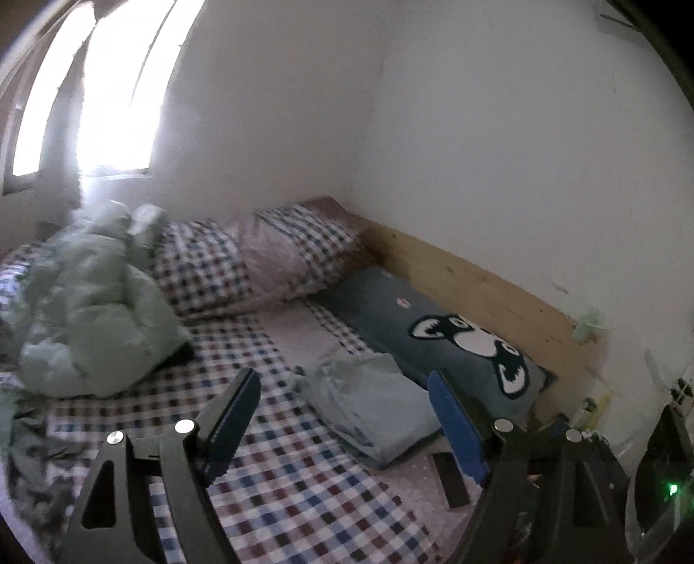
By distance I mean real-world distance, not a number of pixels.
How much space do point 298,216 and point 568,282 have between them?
1.10 metres

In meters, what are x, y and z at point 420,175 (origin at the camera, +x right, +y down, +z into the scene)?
(0.369, -0.593, 1.125)

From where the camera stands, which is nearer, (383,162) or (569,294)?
(569,294)

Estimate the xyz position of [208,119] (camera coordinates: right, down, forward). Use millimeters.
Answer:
(-605, -826, 895)

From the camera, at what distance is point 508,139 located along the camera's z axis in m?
0.76

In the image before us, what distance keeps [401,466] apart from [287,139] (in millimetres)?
1415

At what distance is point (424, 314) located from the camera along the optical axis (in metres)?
0.93

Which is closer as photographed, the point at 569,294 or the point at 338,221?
the point at 569,294

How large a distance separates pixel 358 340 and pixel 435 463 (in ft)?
1.78

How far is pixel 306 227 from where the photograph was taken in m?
1.07

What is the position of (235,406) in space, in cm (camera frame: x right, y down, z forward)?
(-3.9, 3.8, 8.7)

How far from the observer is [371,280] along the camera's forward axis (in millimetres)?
1141

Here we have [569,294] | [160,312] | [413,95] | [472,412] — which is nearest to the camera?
[472,412]

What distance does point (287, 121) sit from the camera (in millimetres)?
1113

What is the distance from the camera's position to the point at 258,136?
107.6 centimetres

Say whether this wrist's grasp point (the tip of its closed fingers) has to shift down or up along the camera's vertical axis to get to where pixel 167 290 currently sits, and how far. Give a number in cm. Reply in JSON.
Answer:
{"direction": "up", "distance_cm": 6.8}

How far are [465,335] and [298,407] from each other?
557mm

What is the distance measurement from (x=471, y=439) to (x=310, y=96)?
1534 mm

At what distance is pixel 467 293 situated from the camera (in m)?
1.00

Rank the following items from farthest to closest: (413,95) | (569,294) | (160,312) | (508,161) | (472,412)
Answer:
1. (413,95)
2. (508,161)
3. (569,294)
4. (160,312)
5. (472,412)

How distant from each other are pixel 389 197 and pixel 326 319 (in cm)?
70.9

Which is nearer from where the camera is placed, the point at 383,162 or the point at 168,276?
the point at 168,276

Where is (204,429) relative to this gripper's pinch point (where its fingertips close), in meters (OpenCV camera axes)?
(-0.044, 0.007, -0.059)

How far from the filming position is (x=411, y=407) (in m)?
0.60

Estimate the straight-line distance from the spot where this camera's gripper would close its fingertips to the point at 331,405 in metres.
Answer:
0.49

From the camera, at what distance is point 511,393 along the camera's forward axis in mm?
583

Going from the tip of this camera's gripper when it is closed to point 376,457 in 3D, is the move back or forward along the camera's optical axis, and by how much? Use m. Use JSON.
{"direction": "forward", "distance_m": 0.339}
